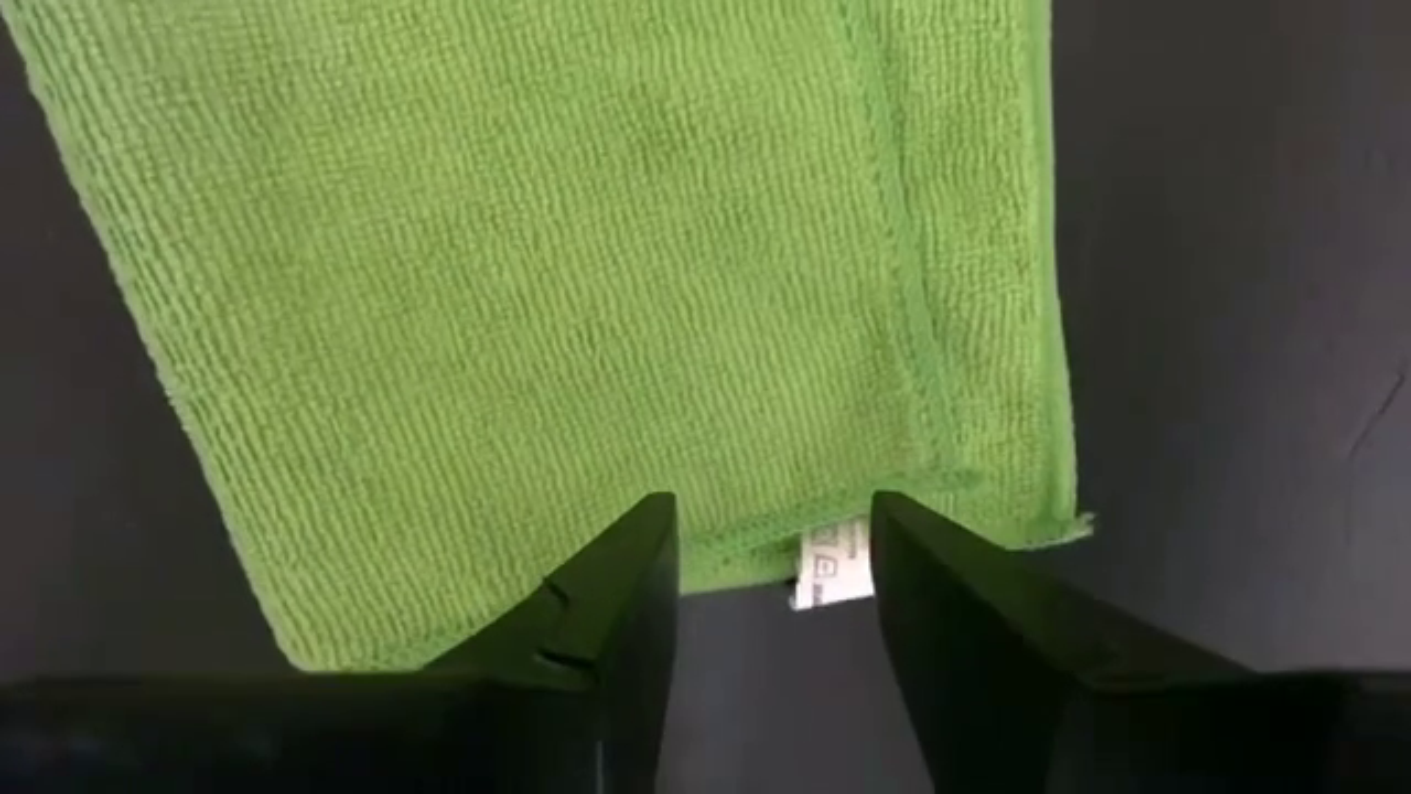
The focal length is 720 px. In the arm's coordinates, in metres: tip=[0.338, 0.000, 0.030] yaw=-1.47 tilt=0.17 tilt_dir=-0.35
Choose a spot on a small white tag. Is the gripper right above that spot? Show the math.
Small white tag: at (827, 576)
Where the gripper would land: (743, 458)
Gap right in the picture ~ 0.017 m
Gap up in the picture ~ -0.024 m
Picture right, in the arm's axes = (cos(yaw), sin(yaw)) = (cos(-1.47), sin(-1.47)) = (0.101, -0.995)
Picture up, in the arm's axes = (-sin(yaw), cos(yaw)) = (0.995, 0.101)
Move = gap right * picture right + gap up * picture up = 0.017 * (0.101, -0.995) + (-0.024) * (0.995, 0.101) = (-0.022, -0.019) m
Target = tip + move = (0.338, 0.000) + (-0.022, -0.019) = (0.316, -0.019) m
Length of the move = sqrt((-0.022)**2 + (-0.019)**2) = 0.029 m
Lined up (within 0.02 m)? 0.029 >= 0.02, so no
